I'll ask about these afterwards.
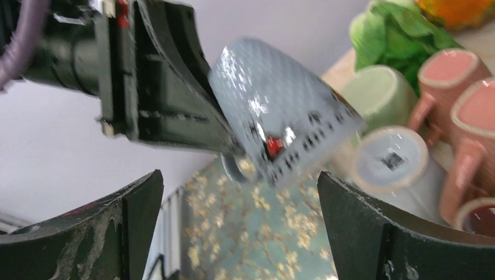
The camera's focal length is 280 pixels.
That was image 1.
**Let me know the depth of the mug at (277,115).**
0.144 m

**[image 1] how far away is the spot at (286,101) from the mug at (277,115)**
0.009 m

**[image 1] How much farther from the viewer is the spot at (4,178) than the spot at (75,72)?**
0.343 m

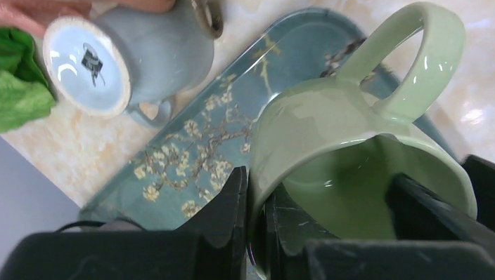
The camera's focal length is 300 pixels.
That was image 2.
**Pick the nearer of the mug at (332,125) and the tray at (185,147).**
the mug

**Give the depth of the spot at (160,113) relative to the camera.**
0.308 m

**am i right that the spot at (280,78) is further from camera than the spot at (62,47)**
yep

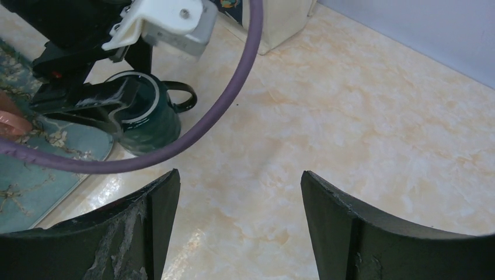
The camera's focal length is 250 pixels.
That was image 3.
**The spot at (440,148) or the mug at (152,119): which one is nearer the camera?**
the mug at (152,119)

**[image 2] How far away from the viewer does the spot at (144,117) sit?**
0.257 m

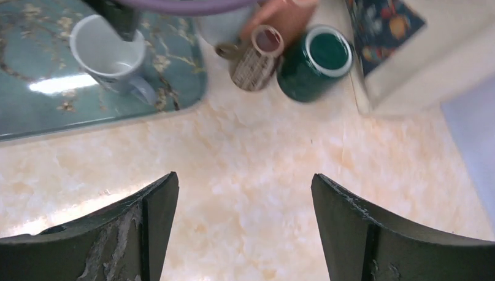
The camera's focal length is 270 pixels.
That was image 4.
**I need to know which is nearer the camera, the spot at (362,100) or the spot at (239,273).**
the spot at (239,273)

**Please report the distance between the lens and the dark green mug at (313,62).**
0.344 m

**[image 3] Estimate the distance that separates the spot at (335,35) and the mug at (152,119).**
0.373 m

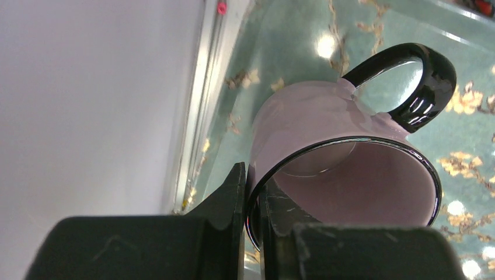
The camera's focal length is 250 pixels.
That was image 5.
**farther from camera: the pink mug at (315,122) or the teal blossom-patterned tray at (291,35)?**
the teal blossom-patterned tray

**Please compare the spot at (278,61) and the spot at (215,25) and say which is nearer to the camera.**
the spot at (278,61)

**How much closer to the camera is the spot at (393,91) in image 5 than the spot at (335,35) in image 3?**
0.297 m

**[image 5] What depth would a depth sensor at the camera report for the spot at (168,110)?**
0.210 m

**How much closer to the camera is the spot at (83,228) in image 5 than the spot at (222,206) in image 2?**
0.062 m

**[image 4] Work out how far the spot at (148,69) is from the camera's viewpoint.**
0.369 m

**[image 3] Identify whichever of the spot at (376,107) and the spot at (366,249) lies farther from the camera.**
the spot at (376,107)

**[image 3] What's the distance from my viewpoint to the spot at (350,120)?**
0.399 m

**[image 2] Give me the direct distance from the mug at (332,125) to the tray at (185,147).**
0.226 m

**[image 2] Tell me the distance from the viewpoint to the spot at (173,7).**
0.225 m

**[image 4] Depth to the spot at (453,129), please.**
0.498 m

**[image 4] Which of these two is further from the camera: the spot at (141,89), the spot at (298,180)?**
the spot at (298,180)

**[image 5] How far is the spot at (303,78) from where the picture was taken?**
0.176 m

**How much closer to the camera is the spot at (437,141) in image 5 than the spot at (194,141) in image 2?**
0.118 m

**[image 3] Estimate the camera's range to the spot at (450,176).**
0.376 m

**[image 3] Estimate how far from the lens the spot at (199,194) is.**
0.333 m

